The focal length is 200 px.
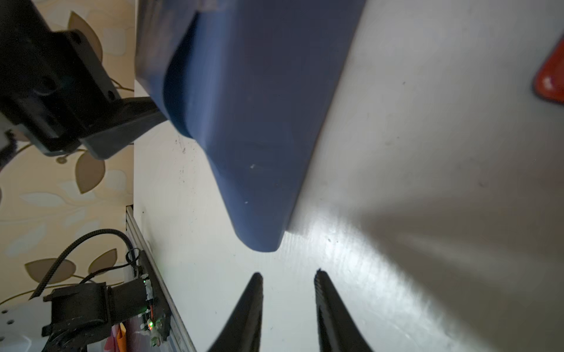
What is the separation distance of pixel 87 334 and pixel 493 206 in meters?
0.558

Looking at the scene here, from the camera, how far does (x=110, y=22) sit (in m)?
0.498

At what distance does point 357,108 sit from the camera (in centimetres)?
10.7

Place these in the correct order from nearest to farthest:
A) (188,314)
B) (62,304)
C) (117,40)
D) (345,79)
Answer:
(345,79) < (188,314) < (62,304) < (117,40)

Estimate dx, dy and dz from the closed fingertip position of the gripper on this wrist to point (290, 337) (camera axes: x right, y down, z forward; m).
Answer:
(0.003, 0.069, 0.058)

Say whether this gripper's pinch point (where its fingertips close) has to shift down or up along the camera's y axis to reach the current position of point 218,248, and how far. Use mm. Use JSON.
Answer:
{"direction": "down", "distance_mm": 27}

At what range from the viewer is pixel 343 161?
115 mm

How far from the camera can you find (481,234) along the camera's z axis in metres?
0.079

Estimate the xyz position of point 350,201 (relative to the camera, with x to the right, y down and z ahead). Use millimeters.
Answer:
(37, 15, 114)

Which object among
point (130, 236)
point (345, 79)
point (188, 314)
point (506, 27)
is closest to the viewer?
point (506, 27)

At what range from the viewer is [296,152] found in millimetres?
118

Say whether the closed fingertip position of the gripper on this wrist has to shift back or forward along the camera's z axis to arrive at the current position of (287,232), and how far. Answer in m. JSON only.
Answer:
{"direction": "forward", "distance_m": 0.054}

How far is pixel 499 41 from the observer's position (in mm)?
71

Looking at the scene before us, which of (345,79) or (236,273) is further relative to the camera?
(236,273)

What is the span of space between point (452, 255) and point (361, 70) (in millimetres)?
92

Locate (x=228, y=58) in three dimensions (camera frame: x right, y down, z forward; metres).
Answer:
(-0.021, -0.040, 0.073)

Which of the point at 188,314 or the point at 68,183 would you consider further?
the point at 68,183

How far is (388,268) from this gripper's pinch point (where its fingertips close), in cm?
5.4

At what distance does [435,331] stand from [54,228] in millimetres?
827

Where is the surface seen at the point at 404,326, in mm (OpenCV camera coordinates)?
(60, 72, 100)

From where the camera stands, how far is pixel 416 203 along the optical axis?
93 millimetres

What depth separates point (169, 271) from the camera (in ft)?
1.110

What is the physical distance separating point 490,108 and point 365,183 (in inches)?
2.15

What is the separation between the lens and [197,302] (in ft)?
0.864

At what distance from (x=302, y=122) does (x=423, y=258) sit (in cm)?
8.6

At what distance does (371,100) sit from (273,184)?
69 mm

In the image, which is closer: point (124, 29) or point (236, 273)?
point (236, 273)
